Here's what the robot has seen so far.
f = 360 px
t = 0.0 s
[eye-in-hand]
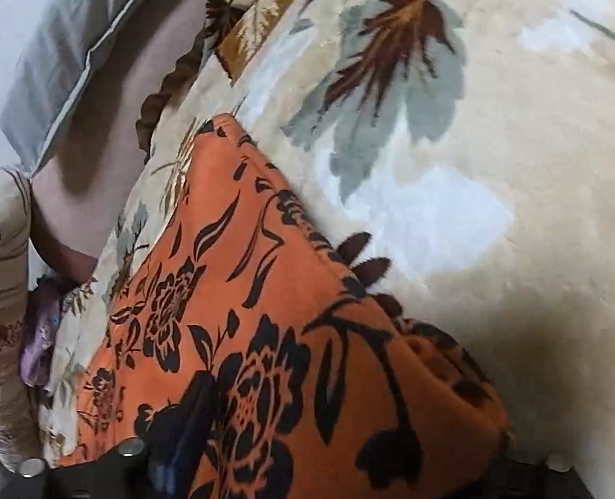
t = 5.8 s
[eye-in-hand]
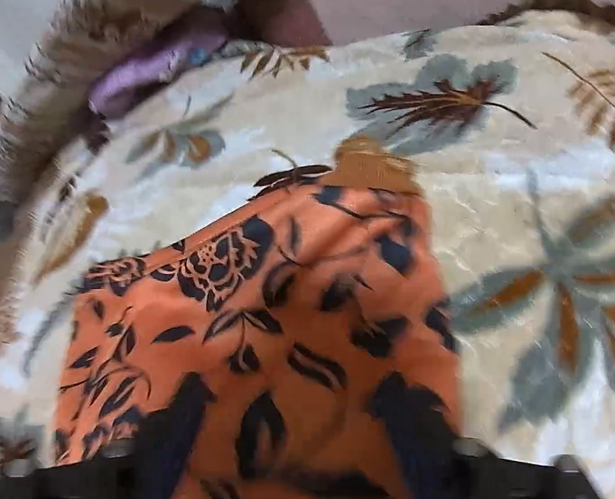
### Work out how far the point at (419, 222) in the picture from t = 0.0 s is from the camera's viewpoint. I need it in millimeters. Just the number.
127

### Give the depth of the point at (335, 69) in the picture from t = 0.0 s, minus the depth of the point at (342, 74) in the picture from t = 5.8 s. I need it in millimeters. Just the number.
-133

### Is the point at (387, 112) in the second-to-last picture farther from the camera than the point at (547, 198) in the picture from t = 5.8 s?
no

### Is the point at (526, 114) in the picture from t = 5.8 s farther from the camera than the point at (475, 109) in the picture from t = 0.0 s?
yes

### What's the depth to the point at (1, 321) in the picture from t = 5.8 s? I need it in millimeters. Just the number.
381

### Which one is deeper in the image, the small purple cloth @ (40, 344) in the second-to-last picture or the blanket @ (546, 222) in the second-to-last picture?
small purple cloth

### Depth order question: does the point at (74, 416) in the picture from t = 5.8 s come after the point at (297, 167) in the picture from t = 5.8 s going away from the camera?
no

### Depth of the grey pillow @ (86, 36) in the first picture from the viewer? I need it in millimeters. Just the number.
336

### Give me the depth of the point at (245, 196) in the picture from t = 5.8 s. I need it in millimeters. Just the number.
281

